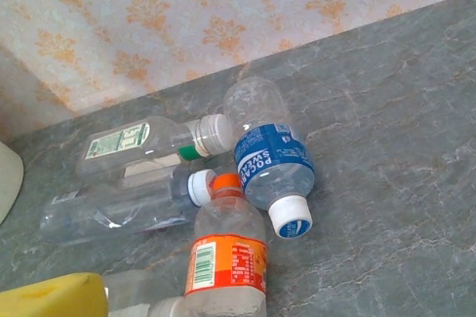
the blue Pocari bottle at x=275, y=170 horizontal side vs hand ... left
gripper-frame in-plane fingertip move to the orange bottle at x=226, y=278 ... 2 inches to the left; 5 inches down
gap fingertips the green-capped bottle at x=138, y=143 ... 13 inches
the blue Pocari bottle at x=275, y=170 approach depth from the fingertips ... 8 inches
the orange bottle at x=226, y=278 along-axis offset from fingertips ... 5 inches
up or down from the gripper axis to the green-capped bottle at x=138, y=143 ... down
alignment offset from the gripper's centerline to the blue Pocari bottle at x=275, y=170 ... 1 inch to the left; 3 inches down
